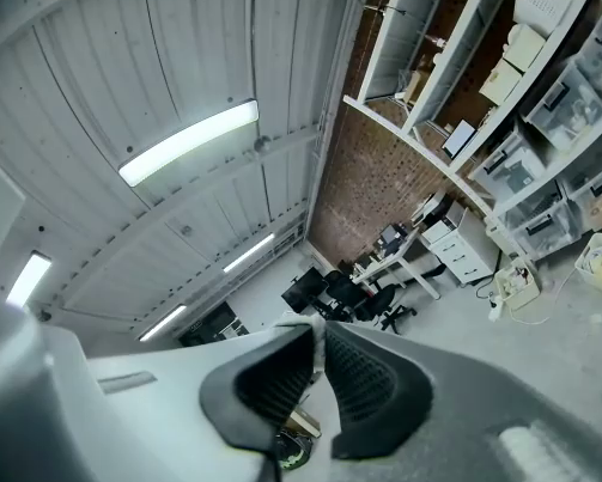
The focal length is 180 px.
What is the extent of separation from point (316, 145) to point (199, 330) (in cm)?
525.1

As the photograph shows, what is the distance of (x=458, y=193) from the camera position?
1.423 m

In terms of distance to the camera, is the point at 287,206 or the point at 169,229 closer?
the point at 169,229

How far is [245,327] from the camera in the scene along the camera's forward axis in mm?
4453

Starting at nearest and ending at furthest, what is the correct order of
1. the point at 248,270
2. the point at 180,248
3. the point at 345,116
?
the point at 345,116 → the point at 180,248 → the point at 248,270

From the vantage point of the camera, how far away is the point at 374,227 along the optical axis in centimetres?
290.5

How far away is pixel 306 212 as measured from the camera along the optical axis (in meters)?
4.400

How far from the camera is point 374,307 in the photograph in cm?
203.1

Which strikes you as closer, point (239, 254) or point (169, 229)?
point (169, 229)

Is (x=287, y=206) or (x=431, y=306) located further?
(x=287, y=206)

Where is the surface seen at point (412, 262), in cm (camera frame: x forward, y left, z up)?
(258.1, -177.2, -36.1)

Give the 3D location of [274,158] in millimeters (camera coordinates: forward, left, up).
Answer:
(2572, 410, 1233)

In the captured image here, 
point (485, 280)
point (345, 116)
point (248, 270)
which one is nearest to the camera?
point (485, 280)

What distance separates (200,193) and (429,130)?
2.468 meters

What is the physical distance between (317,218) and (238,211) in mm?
1991

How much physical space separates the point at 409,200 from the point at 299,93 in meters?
1.926

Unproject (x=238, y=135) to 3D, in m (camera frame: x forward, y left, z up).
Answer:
(1.861, 0.732, 1.192)

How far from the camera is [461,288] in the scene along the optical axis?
4.826 ft

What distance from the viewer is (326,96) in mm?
1826

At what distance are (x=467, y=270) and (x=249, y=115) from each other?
2433 millimetres

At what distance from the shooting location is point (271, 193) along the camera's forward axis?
3.217 meters

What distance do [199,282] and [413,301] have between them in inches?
153.76

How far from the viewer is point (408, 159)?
1.692 metres
